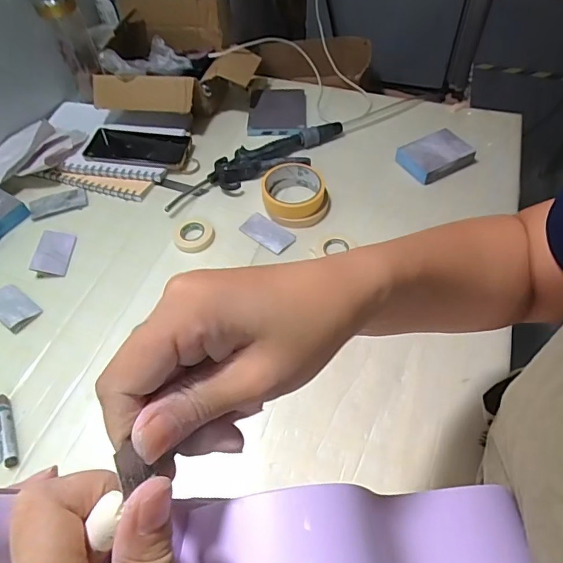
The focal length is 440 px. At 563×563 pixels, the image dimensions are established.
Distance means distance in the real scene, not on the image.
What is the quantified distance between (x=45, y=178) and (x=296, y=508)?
2.271 ft

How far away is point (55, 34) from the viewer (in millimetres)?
723

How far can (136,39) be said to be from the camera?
0.803 meters

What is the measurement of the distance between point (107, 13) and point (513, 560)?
0.966 m

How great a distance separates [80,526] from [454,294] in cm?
21.0

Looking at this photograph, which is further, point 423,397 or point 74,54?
point 74,54

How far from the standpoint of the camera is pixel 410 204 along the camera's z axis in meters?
0.655

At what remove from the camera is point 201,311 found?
6.13 inches

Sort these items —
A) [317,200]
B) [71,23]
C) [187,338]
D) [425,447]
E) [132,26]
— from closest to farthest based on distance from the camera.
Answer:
[187,338] → [425,447] → [317,200] → [71,23] → [132,26]

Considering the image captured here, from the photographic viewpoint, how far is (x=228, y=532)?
175 millimetres

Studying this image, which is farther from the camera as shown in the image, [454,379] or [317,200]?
[317,200]

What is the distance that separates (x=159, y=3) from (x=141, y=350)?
0.780 m

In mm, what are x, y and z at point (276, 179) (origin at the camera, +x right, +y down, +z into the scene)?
(-7, -149, 648)

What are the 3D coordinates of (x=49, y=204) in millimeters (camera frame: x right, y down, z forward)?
(-349, -115, 667)

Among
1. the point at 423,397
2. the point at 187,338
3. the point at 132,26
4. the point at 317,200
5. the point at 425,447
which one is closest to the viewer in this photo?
the point at 187,338

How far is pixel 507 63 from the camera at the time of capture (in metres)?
1.665

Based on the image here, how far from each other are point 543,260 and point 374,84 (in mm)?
793

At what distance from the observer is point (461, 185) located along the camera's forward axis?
0.662m

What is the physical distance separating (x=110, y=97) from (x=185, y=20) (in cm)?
19.5

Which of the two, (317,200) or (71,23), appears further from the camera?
(71,23)

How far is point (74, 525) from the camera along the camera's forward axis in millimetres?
136

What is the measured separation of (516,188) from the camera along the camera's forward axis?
65.0 centimetres

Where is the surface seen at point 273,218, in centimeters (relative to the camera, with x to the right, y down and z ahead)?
(-1.1, -9.0, 62.9)
